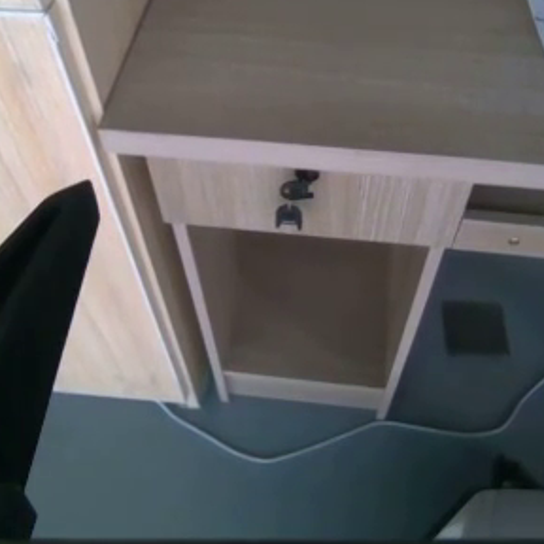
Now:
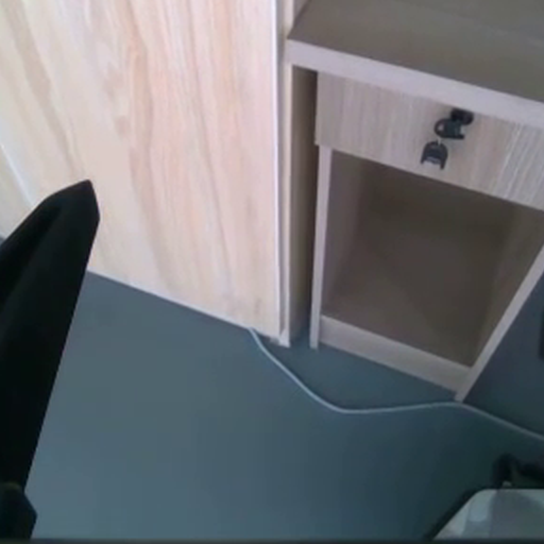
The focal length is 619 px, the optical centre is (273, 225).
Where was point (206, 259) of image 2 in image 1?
[85, 349]
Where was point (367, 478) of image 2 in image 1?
[306, 526]
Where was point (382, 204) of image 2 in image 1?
[264, 237]
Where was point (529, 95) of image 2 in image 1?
[368, 144]
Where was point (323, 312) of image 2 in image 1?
[225, 368]
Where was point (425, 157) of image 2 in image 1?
[280, 220]
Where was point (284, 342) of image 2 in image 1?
[193, 405]
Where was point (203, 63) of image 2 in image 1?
[14, 166]
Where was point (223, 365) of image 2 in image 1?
[134, 443]
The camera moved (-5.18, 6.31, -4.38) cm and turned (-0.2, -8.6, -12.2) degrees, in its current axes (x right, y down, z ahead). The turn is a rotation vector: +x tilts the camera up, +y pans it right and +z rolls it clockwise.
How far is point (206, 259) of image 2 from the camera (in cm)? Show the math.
Match in image 1: (85, 349)
Lens distortion: small
With the camera's turn undone = (85, 349) rotated by (0.2, 8.6, 12.2) degrees = (162, 311)
Disparity in y = 311 - 259 = 52 px
Pixels from centre = 311 - 225 = 86 px
Depth = (focal length * move down - pixels from centre * move ahead) / disparity = (619 * 6.31 - 86 * (-4.38)) / 52 = (3905.89 - (-376.68)) / 52 = 4282.57 / 52 = 82.4 cm
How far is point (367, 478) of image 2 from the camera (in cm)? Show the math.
Match in image 1: (306, 526)
Lens distortion: small
With the camera's turn undone = (306, 526) rotated by (0.2, 8.6, 12.2) degrees = (334, 537)
Disparity in y = 537 - 478 = 59 px
Pixels from centre = 537 - 225 = 312 px
Depth = (focal length * move down - pixels from centre * move ahead) / disparity = (619 * 6.31 - 312 * (-4.38)) / 59 = (3905.89 - (-1366.56)) / 59 = 5272.45 / 59 = 89.4 cm
